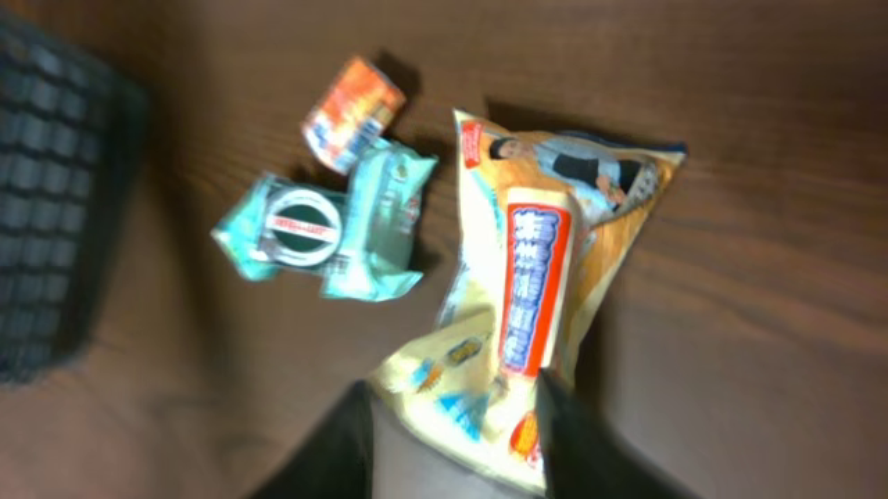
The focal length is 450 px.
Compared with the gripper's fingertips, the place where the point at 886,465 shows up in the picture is lower.
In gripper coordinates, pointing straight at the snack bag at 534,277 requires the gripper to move down.
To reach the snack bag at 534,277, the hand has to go right.
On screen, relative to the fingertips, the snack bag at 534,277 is higher.
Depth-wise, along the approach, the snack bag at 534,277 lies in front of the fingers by 12 cm.
